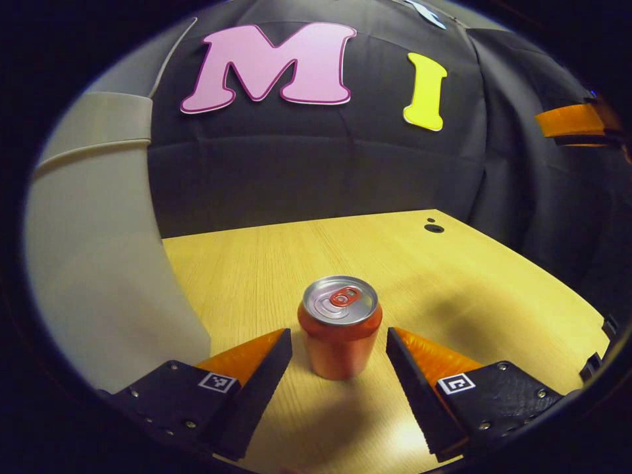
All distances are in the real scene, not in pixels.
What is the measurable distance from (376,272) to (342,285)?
0.200 meters

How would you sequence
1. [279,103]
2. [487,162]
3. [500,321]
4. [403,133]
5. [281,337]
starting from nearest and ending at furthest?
1. [281,337]
2. [500,321]
3. [279,103]
4. [403,133]
5. [487,162]

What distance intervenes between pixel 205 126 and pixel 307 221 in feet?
1.183

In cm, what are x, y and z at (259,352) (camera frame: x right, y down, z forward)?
(-3.6, 7.8, 10.7)

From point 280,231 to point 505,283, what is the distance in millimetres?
512

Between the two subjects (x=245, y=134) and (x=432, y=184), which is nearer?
(x=245, y=134)

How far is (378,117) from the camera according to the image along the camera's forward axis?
405 millimetres

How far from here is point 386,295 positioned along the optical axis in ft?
0.948

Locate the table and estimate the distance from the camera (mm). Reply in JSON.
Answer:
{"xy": [457, 276], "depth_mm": 312}

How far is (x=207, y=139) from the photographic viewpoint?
1.161 feet

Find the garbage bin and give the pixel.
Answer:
(95, 263)

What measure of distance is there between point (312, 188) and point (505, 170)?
0.690 meters

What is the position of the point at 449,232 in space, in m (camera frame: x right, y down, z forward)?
(0.344, -0.015, 0.465)

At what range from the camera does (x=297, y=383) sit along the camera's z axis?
0.168 meters

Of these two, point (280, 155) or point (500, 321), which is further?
point (280, 155)

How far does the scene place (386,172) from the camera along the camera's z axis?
1.622 ft

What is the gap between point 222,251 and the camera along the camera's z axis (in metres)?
0.417

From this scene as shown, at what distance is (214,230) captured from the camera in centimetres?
49.2

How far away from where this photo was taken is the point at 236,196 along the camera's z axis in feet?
1.477
